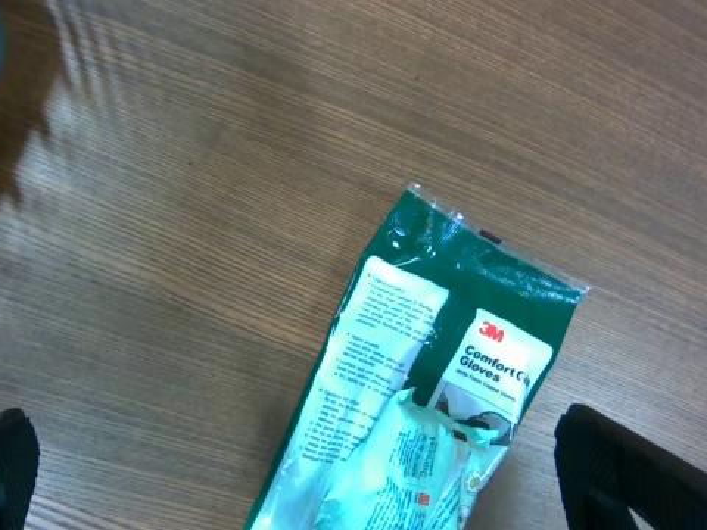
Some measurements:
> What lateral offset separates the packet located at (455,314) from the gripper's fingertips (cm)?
right: 8.5
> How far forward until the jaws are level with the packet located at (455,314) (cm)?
16.2
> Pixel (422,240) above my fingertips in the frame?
yes
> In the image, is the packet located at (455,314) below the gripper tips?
no
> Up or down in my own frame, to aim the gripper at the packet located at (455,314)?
down
